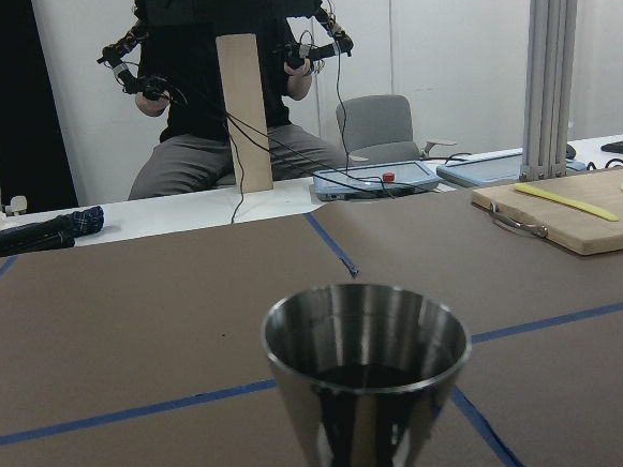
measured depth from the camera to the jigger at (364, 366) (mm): 195
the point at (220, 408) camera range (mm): 341
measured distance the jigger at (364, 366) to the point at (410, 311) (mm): 28
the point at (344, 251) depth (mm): 594
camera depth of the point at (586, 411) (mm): 305
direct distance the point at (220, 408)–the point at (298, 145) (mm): 1313
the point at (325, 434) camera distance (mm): 161
